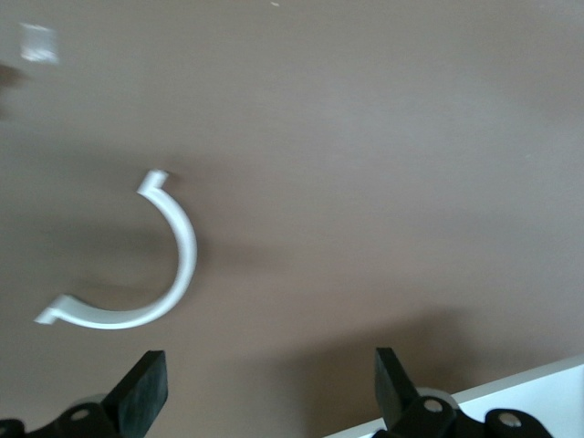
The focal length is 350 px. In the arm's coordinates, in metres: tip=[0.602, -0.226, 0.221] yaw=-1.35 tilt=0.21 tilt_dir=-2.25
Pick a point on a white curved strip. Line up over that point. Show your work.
White curved strip: pixel (67, 309)
Going straight down, the gripper lands at: (257, 230)
Gap right in the picture ≈ -0.196 m
Gap up in the picture ≈ -0.069 m
Picture right, in the arm's axes = (cos(yaw), sin(yaw)) = (cos(-1.35), sin(-1.35)) = (0.219, -0.976)
Picture up, in the arm's axes = (-sin(yaw), cos(yaw)) = (0.976, 0.219)
Move = gap right * picture right + gap up * picture up = -0.196 * (0.219, -0.976) + (-0.069) * (0.976, 0.219) = (-0.110, 0.176) m
Target = tip + move = (0.602, -0.226) + (-0.110, 0.176) = (0.492, -0.050) m
Distance to move = sqrt((-0.110)^2 + 0.176^2) = 0.208 m
Lined up before the move (within 0.02 m)? 0.208 >= 0.02, so no
